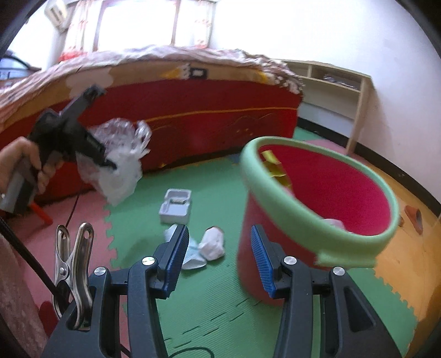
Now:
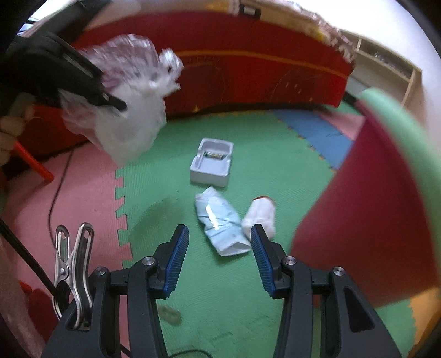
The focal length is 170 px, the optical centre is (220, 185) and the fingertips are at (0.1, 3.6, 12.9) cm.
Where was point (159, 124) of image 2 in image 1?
[138, 177]
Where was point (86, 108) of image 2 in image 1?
[93, 167]
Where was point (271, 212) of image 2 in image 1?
[219, 237]
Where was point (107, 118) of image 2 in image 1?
[106, 173]
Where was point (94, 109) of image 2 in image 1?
[97, 167]
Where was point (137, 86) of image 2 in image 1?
[122, 153]
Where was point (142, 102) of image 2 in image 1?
[126, 163]
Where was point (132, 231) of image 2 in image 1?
[121, 260]
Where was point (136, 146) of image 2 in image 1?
[124, 192]
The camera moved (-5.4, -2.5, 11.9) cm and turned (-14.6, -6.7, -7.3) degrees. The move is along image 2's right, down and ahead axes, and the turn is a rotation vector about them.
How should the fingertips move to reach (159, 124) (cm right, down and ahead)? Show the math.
Same point in image 1: (138, 177)
Lens distortion: small
Corrected for the turn = (138, 177) rotated by (14.6, 6.7, 7.3) degrees = (162, 124)
Disparity in x = 162 - 159 = 3 px, too small to triangulate
Depth by eye ≈ 21.3 cm
Right of the camera ≈ -8.5 cm
Down from the camera ≈ -8.4 cm
From the fingertips = (right, down, depth) - fingertips = (-8.5, -8.4, 21.3) - (0.1, 3.6, 12.9) = (-8.6, -12.0, 8.4) cm
Would the fingertips close on that exact spot? no
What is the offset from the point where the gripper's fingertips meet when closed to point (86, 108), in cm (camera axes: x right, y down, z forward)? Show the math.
Same point in image 1: (93, 167)
Lens distortion: too large to triangulate
Depth by eye ≈ 12.4 cm
Right of the camera ≈ -14.3 cm
Down from the camera ≈ -8.1 cm
From the fingertips = (right, down, depth) - fingertips = (-14.3, -8.1, 12.4) - (0.1, 3.6, 12.9) = (-14.4, -11.7, -0.5) cm
Would the fingertips close on that exact spot? no
